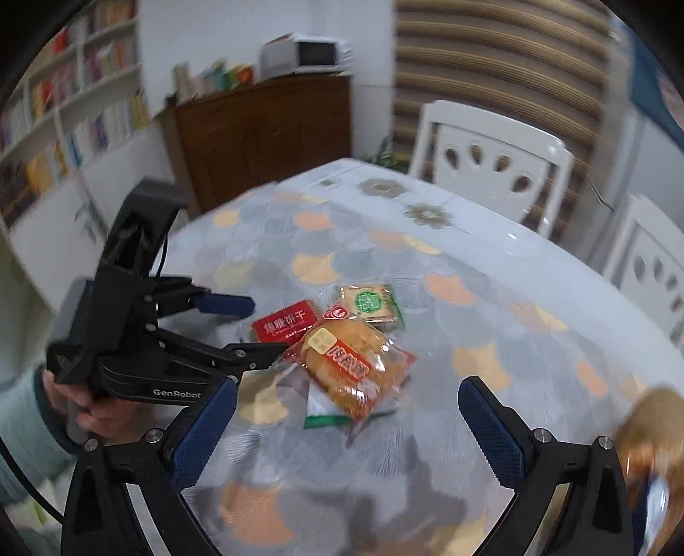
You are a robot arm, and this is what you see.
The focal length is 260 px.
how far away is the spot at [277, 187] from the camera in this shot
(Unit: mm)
Approximately 424 millimeters.
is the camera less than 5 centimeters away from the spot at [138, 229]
no
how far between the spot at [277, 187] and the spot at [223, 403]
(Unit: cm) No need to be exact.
approx 42 centimeters
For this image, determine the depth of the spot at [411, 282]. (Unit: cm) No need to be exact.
Roughly 26 centimeters from the viewpoint.
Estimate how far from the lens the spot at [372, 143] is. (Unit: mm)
Maybe 1579 millimeters.
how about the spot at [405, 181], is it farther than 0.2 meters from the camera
yes
